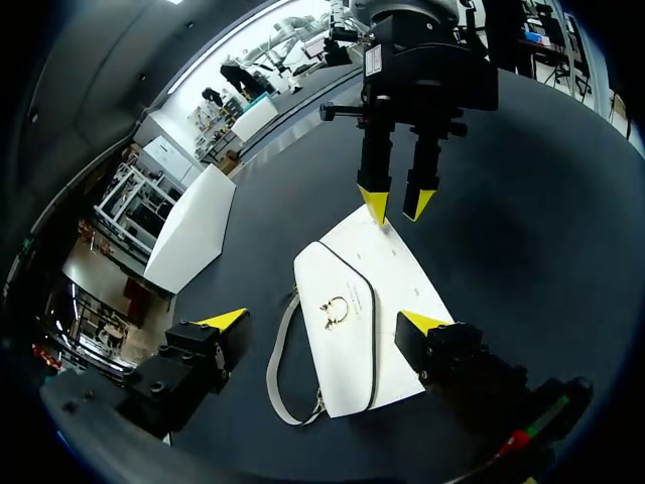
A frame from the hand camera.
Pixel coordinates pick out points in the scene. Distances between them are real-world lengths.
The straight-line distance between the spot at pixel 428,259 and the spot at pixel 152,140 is five hundred fifty-seven centimetres.
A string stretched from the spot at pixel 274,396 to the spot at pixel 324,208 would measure thirty-two centimetres.
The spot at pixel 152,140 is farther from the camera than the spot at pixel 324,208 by two hundred ninety-four centimetres.
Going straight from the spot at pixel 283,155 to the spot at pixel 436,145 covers sixty centimetres.
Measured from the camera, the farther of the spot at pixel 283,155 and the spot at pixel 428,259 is the spot at pixel 283,155.
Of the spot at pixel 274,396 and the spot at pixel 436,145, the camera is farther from the spot at pixel 274,396.
